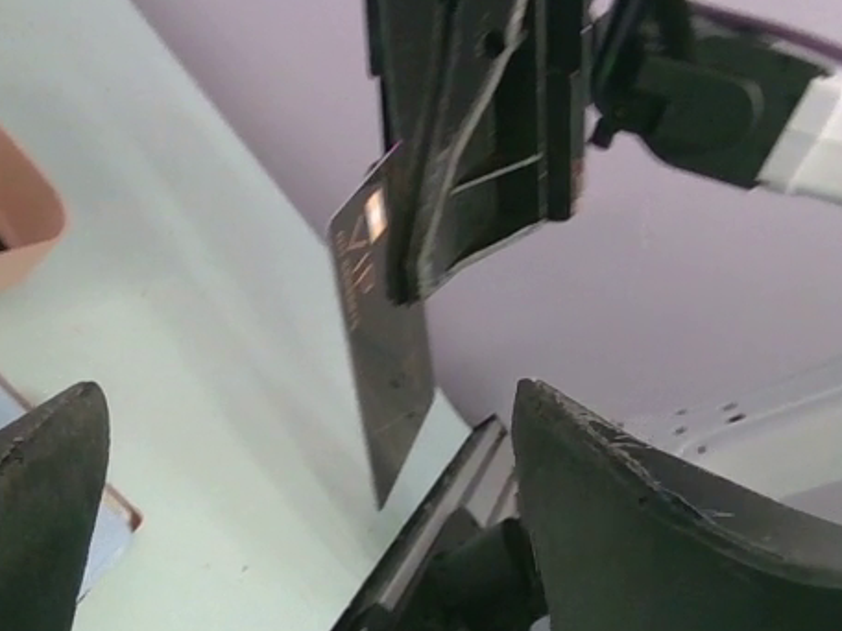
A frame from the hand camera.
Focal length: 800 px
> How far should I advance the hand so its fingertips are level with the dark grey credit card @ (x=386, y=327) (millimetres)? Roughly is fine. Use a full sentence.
The approach depth from the fingertips to the dark grey credit card @ (x=386, y=327) is about 46 millimetres.
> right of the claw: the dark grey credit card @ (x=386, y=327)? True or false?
True.
